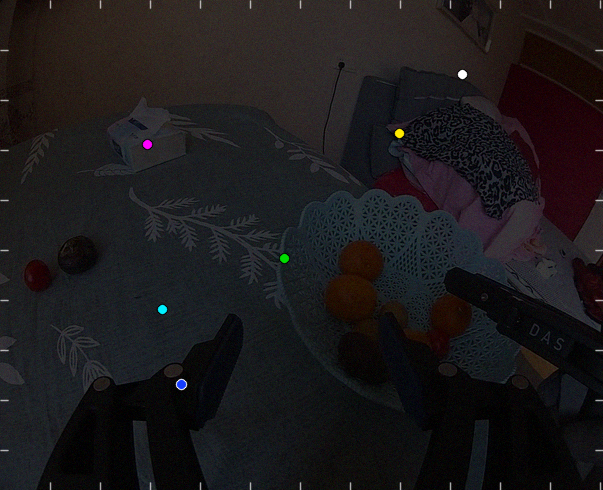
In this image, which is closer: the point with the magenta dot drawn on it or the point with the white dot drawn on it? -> Pretty sure it's the point with the magenta dot drawn on it.
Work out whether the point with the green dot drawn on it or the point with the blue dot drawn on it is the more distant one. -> Looks like the point with the green dot drawn on it.
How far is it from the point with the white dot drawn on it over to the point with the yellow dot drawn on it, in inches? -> Just about 54.8 inches.
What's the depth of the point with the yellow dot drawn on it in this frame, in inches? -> Close to 52.1 inches.
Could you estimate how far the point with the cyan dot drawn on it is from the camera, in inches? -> I'd estimate 7.1 inches.
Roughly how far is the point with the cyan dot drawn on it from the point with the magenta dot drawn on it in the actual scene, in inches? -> It comes to 9.5 inches.
